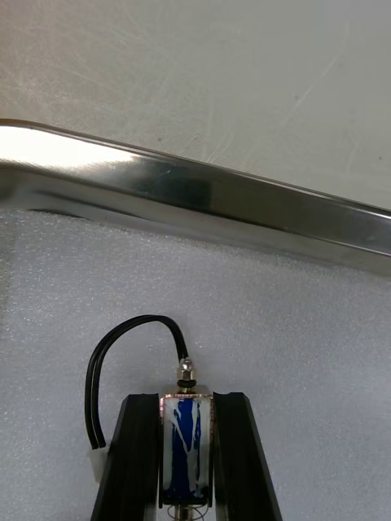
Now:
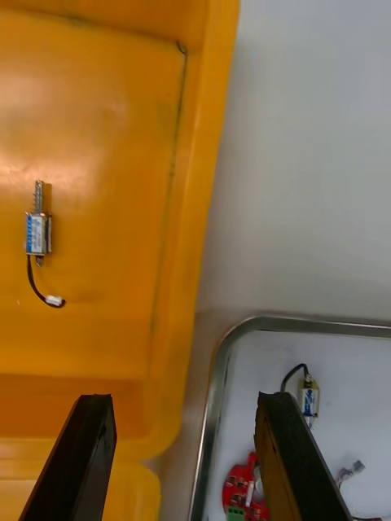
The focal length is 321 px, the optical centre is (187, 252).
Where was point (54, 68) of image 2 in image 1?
out of view
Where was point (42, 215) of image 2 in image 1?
out of view
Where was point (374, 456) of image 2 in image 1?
out of view
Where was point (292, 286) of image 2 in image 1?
[174, 118]
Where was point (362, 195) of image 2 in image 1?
out of view
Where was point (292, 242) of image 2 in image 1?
out of view
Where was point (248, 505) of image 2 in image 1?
out of view
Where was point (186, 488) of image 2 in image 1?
out of view
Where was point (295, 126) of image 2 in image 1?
out of view
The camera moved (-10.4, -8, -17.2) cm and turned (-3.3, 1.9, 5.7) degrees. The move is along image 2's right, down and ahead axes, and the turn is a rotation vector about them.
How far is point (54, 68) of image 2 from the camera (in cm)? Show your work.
In image 1: out of view, so can't triangulate
Depth: about 22.5 cm
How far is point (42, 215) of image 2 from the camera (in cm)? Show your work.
In image 1: out of view, so can't triangulate
Depth: about 22.4 cm
